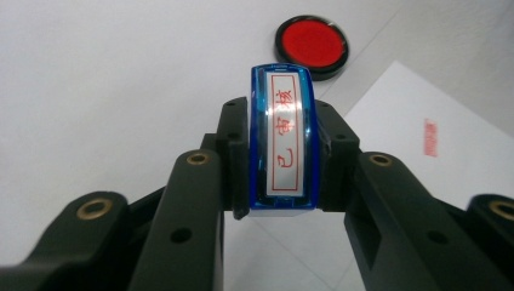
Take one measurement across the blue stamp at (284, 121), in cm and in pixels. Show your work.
Real size ~ 5.9 cm
Endpoints: (283, 64), (286, 210)
Size in the image = sqrt((286 - 283)**2 + (210 - 64)**2) = 146 px
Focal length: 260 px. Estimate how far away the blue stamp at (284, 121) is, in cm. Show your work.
Depth = focal length * real size / size in the image = 260 * 5.9 / 146 = 10.5 cm
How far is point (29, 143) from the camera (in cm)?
19.0
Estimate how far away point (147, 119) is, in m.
0.21
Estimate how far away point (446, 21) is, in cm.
28.3
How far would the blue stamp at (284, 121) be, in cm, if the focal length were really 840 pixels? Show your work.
Depth = focal length * real size / size in the image = 840 * 5.9 / 146 = 33.9 cm
